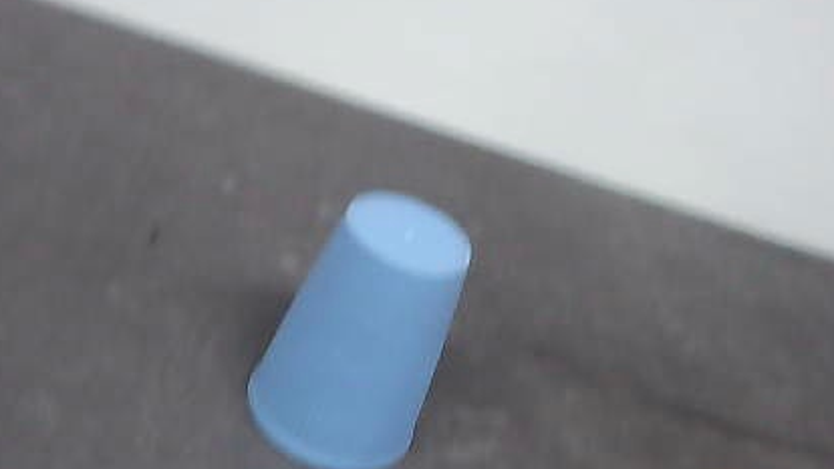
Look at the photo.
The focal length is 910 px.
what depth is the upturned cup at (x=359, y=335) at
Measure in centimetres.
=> 38.4cm
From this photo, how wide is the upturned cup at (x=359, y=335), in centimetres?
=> 7.1cm
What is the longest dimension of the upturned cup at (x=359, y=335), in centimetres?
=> 12.9cm
